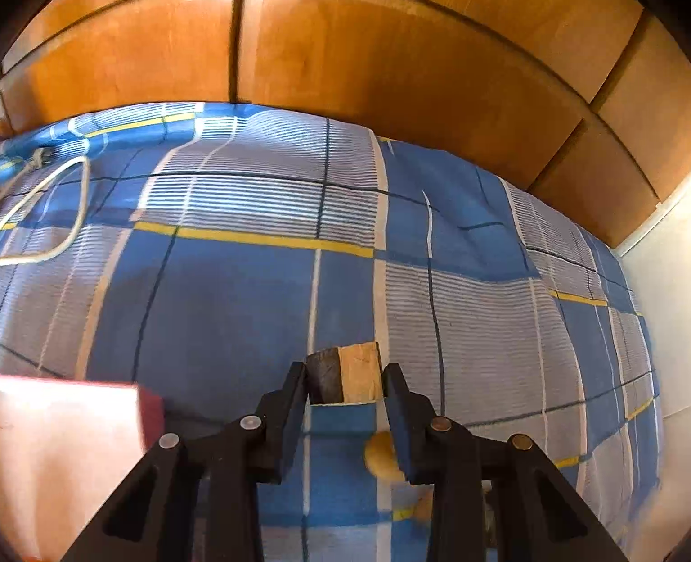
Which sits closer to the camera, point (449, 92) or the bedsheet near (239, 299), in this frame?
The bedsheet near (239, 299).
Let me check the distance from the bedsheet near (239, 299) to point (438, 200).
About 16.9 cm.
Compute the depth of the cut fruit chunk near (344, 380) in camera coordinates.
About 10.6 cm.
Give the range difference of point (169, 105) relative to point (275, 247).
About 3.0 cm.
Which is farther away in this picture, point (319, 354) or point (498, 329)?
Point (498, 329).
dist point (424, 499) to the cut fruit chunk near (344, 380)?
About 8.7 cm.
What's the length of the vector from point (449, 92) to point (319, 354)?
About 26.8 cm.
